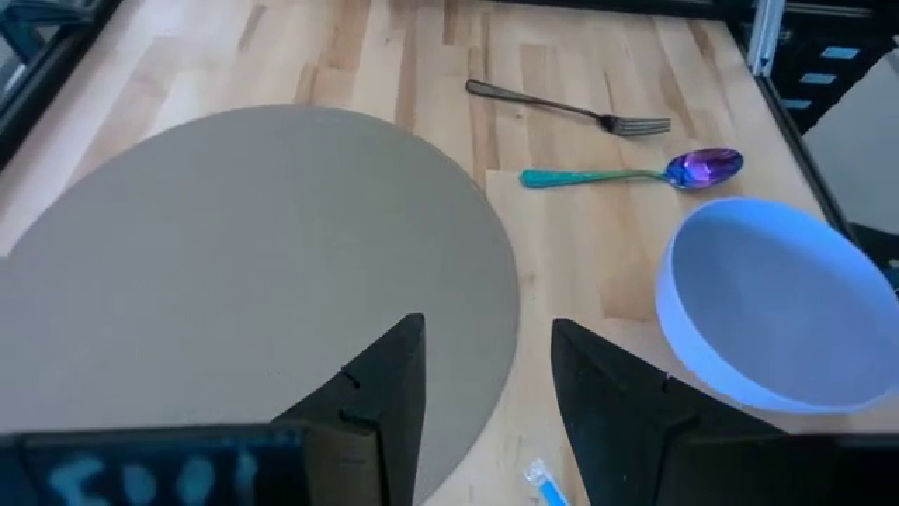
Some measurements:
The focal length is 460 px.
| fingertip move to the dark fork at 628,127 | 16.5 cm to the right, then 2.2 cm up, then 37.9 cm forward |
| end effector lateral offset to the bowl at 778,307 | 24.0 cm to the right |
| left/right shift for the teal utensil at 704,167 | 21.6 cm to the right |
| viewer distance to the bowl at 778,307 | 34.7 cm |
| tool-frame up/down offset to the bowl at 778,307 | 9.9 cm down |
